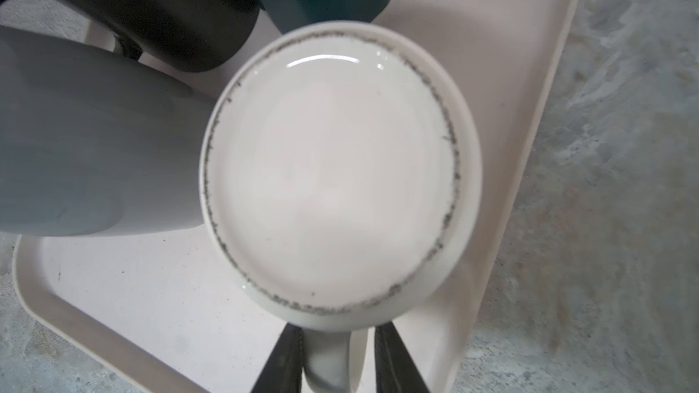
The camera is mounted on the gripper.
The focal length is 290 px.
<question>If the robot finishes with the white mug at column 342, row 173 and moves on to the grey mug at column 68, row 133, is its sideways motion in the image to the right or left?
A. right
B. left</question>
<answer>B</answer>
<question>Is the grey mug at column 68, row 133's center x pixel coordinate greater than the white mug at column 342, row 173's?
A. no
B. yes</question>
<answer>A</answer>
